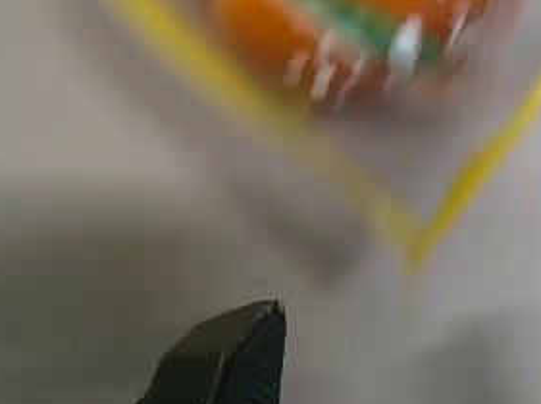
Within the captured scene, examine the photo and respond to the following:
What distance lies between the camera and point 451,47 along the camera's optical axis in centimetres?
12.7

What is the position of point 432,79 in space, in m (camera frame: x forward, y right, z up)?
(0.130, 0.028, 0.021)

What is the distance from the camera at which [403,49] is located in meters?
0.124

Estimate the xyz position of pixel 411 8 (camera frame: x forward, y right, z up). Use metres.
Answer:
(0.122, 0.023, 0.031)

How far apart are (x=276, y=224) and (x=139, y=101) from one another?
2.9cm

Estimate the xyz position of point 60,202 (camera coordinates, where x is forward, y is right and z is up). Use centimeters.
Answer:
(10.8, -2.8, 0.0)

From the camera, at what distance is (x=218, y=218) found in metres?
0.119

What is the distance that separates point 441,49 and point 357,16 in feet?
0.053

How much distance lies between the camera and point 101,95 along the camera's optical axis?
0.121 meters

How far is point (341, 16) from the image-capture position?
0.122 meters

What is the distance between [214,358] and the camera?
79 mm

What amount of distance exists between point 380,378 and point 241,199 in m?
0.036

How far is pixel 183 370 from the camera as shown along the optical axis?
78 millimetres

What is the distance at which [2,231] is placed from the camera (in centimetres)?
10.2

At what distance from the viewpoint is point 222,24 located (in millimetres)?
128
